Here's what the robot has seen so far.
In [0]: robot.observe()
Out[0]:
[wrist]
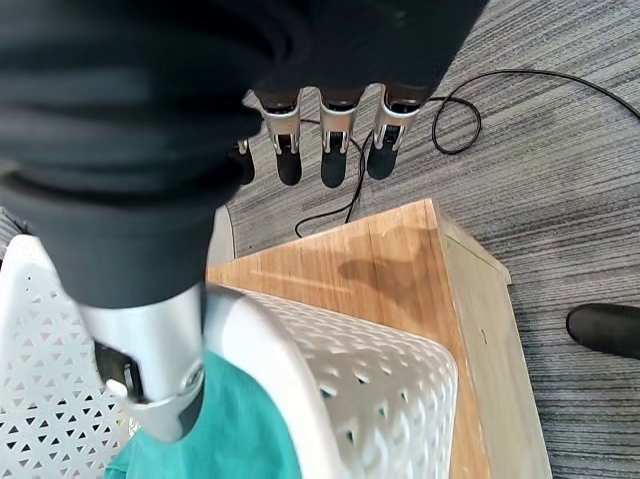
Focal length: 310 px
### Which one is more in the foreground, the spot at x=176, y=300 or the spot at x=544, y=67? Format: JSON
{"estimate": "spot at x=176, y=300"}

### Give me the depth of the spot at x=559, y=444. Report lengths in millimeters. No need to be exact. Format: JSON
{"estimate_mm": 486}

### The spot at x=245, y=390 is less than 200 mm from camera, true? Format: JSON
{"estimate": true}

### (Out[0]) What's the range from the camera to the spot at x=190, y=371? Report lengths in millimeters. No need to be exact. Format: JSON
{"estimate_mm": 81}

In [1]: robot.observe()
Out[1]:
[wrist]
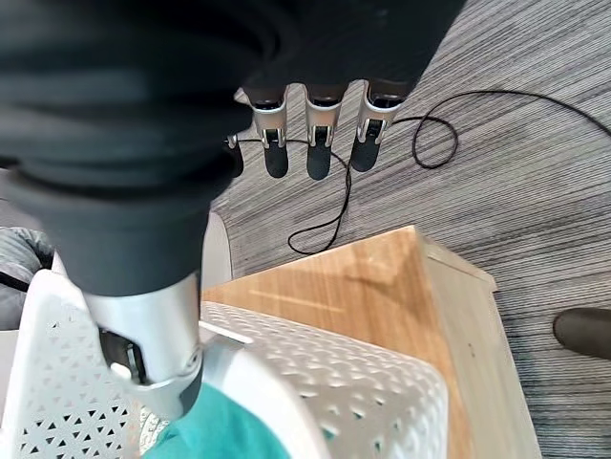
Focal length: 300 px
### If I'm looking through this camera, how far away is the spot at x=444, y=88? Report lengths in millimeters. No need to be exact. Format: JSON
{"estimate_mm": 672}

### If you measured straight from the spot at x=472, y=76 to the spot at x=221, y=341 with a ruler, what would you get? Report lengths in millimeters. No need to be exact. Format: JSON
{"estimate_mm": 775}

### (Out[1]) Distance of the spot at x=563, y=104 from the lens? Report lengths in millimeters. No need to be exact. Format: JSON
{"estimate_mm": 533}

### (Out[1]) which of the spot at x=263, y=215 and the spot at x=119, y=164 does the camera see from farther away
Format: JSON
{"estimate": "spot at x=263, y=215"}

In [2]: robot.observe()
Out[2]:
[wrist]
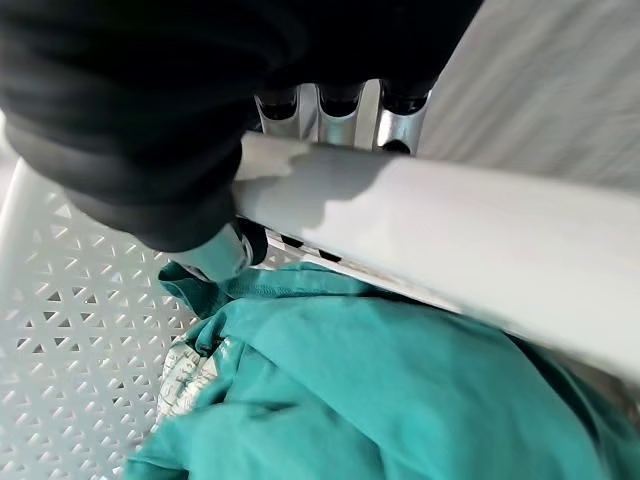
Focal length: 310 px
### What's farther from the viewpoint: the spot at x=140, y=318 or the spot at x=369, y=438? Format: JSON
{"estimate": "spot at x=140, y=318"}

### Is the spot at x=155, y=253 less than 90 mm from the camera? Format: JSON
{"estimate": false}

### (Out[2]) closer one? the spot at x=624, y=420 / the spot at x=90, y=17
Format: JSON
{"estimate": "spot at x=90, y=17"}

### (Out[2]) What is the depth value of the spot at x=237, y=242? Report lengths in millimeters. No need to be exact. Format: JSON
{"estimate_mm": 96}

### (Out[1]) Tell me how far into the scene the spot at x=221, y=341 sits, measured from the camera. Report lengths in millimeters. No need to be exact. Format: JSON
{"estimate_mm": 128}

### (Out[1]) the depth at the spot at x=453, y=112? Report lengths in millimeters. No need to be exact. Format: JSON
{"estimate_mm": 650}

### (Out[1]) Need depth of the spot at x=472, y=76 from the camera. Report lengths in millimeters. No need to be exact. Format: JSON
{"estimate_mm": 641}

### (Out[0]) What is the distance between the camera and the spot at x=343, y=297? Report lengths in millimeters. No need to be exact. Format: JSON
{"estimate_mm": 260}

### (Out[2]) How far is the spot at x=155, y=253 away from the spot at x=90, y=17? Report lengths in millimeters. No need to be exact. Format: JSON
{"estimate_mm": 171}

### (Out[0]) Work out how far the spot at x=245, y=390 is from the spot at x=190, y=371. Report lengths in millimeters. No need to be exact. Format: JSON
{"estimate_mm": 65}

